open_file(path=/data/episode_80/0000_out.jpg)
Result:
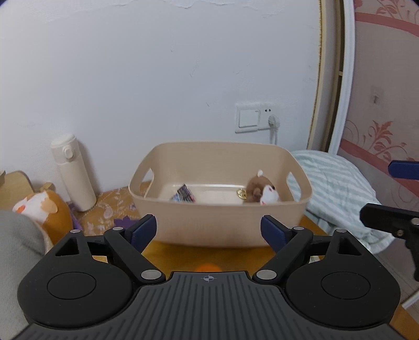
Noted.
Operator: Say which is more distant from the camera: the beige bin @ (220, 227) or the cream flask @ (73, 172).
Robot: The cream flask
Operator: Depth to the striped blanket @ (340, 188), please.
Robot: About 16.6 inches
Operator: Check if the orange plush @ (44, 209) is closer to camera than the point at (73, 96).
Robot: Yes
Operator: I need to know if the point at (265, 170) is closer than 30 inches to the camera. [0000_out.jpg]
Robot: Yes
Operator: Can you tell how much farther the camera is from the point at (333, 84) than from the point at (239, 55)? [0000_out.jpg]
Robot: About 7.5 inches
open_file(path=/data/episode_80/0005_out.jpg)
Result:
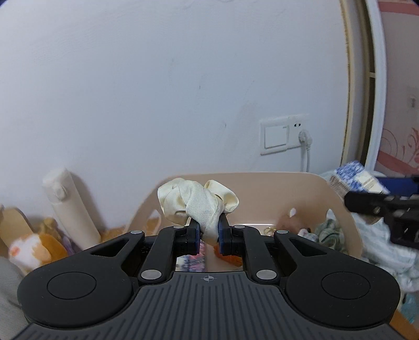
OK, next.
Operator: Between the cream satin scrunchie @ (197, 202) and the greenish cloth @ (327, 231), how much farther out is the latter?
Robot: About 3.5 inches
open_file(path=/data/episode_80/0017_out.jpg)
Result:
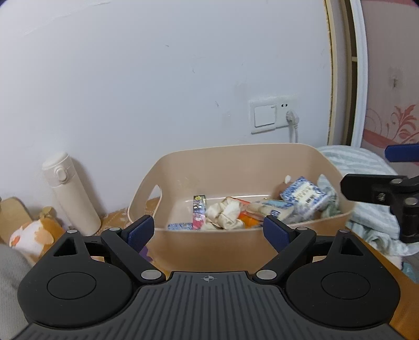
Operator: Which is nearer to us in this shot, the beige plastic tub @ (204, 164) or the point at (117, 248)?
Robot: The point at (117, 248)
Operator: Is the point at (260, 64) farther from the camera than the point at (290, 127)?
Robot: No
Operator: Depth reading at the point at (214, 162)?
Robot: About 14.8 inches
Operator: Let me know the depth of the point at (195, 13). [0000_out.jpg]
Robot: About 13.6 inches
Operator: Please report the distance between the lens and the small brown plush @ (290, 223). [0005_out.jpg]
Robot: About 11.0 inches
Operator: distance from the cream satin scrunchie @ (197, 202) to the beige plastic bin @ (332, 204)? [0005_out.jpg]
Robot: About 9.5 inches
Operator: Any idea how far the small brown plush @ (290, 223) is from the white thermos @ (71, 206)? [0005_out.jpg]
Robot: About 15.1 inches
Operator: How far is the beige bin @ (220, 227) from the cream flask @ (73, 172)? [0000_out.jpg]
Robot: About 12.5 inches
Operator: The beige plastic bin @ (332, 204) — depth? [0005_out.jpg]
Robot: About 10.1 inches
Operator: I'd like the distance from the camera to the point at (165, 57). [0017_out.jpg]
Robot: About 12.9 inches
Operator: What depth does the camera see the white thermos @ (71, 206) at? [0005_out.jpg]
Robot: About 11.5 inches
